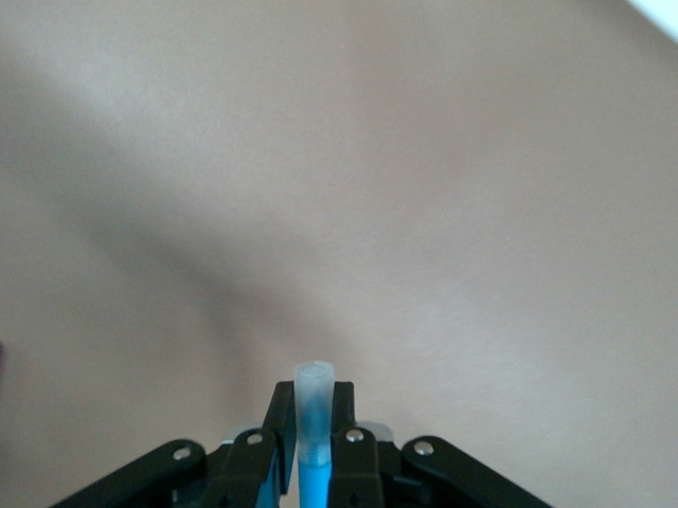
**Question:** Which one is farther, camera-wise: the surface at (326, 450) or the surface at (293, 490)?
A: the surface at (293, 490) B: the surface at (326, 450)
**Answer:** A

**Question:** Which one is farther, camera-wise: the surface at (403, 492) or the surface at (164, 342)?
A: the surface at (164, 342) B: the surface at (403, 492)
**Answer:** A

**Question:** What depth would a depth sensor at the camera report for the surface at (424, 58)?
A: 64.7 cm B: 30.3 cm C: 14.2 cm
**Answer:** B

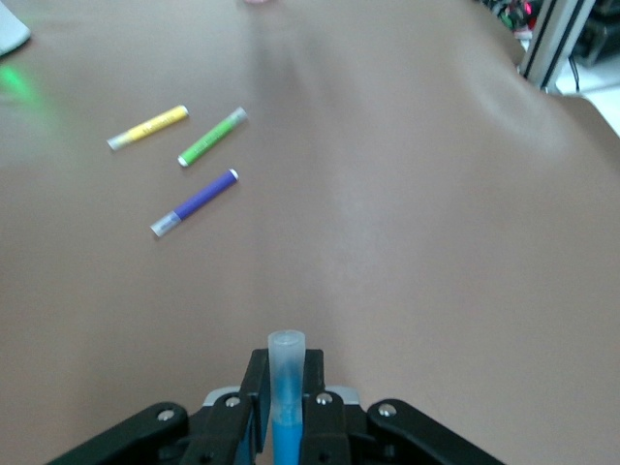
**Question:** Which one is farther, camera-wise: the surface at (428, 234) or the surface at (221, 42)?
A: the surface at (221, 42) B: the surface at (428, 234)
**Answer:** A

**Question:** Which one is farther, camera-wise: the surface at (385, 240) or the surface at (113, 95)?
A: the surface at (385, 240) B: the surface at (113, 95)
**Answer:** B

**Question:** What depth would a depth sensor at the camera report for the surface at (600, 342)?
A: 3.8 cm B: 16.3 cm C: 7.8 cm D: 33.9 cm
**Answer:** D

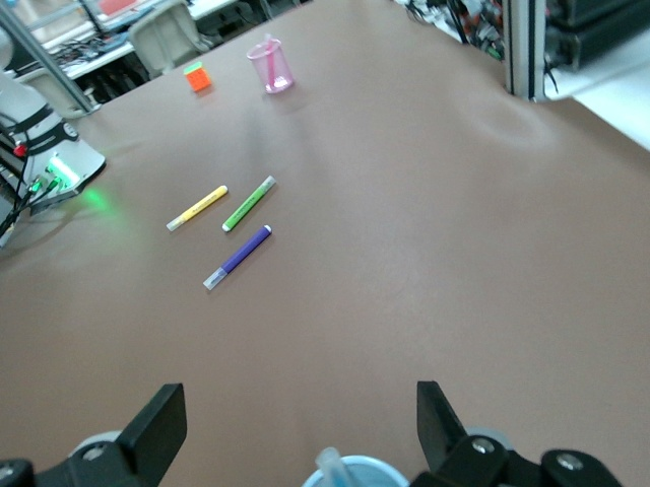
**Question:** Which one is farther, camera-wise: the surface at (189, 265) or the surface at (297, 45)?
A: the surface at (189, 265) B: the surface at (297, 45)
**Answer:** B

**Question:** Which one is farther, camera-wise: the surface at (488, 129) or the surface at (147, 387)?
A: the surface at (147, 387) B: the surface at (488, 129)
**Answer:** B

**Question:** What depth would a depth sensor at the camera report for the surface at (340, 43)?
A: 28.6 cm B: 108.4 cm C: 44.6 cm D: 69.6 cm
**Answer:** B

